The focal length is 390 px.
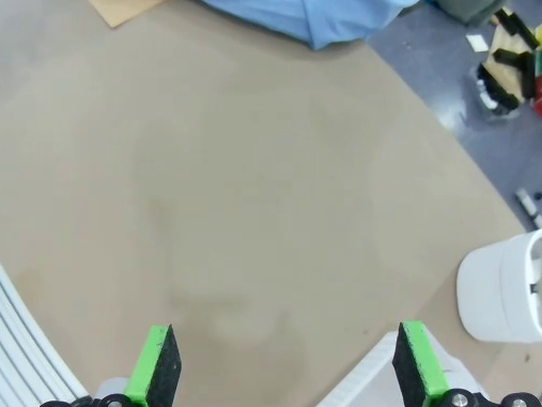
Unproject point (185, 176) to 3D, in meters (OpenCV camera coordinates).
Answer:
(-0.102, -0.033, 0.456)

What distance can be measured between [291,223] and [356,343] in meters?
0.16

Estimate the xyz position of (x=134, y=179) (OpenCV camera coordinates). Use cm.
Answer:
(-16.4, -3.0, 44.5)

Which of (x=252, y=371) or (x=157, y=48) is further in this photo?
(x=157, y=48)

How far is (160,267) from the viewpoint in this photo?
422 millimetres

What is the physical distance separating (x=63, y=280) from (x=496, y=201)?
0.60 meters

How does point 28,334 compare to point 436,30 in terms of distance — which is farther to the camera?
point 436,30

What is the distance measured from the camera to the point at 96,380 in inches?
14.74

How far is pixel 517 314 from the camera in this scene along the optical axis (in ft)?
1.15

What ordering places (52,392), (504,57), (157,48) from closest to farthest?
(52,392)
(157,48)
(504,57)

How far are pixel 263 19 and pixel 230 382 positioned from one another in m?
0.47

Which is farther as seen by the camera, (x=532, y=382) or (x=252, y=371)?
(x=532, y=382)

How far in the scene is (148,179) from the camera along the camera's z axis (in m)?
0.45

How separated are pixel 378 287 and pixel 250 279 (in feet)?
0.52

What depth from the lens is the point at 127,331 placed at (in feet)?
1.30

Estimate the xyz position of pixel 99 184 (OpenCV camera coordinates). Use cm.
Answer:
(-20.6, -2.4, 43.7)

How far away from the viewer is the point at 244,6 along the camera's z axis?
49.5 centimetres

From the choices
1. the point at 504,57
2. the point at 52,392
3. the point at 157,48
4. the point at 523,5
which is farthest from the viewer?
the point at 523,5

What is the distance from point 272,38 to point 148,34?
18.0 centimetres

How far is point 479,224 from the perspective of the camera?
19.82 inches

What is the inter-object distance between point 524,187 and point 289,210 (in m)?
1.69

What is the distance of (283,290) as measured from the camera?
436 millimetres

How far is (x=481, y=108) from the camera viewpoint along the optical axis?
5.587 ft
